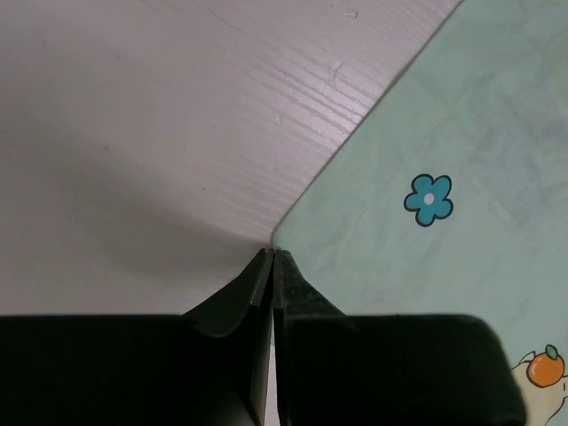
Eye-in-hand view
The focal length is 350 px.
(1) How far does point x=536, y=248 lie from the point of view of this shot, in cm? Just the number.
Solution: 17.3
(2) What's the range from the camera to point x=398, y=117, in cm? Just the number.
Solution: 14.0
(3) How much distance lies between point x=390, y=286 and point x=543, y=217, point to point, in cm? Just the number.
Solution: 8.4
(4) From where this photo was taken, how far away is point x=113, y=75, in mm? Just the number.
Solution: 116
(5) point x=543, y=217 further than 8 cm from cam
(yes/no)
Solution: yes
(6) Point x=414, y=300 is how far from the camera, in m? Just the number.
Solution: 0.168
